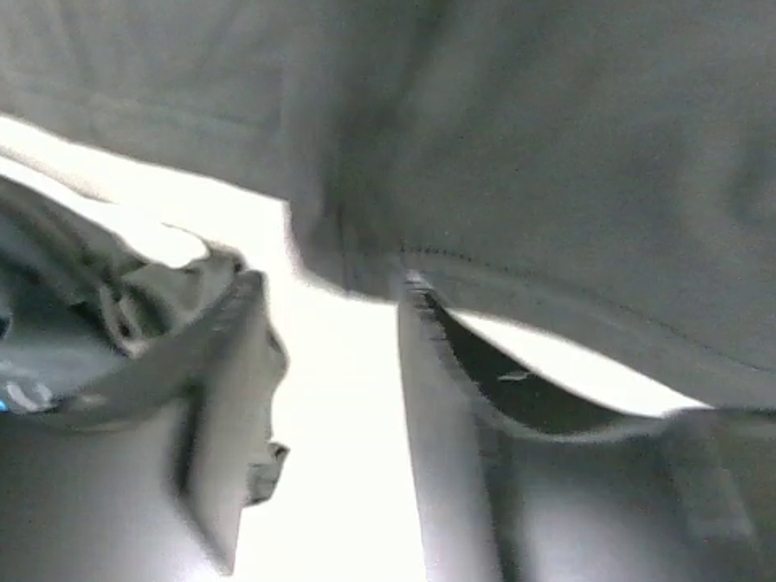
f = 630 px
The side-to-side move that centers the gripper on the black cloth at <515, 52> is 38 millimetres to the right.
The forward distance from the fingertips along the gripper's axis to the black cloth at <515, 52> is 25 millimetres.
